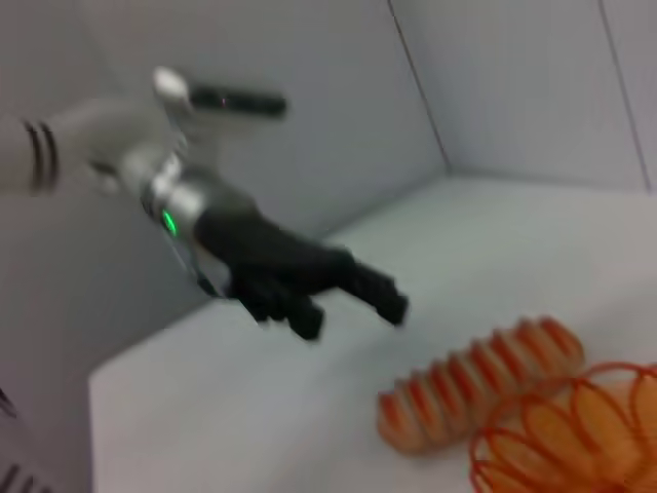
Query: Of the two, point 391,19 and point 369,402, which is closest to the camera? Reply in plain English.
Result: Closer: point 369,402
Query: depth from camera for point 578,32
Measure in mm. Reply in plain English.
Result: Roughly 630 mm.
Query: What is the distance between the camera and point 156,43 in mm? Reply in plain English.
Result: It's about 872 mm away.
Query: how far away is point 485,210 from the camera in this shot
Measure in mm. Reply in plain English.
Result: Roughly 805 mm from the viewpoint.
Query: Point 446,111 is how far from the camera in mm? Reply in plain English.
Result: I'd estimate 960 mm.
